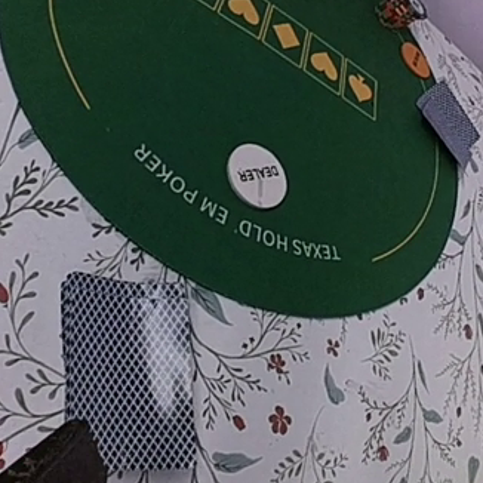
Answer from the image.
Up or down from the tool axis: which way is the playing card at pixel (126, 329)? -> down
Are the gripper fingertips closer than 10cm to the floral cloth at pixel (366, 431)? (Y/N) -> N
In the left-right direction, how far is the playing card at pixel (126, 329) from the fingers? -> left 8cm
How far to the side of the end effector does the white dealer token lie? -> left 3cm
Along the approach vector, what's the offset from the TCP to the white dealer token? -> 25cm
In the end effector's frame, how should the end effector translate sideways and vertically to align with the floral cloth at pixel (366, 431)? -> right 4cm and down 20cm
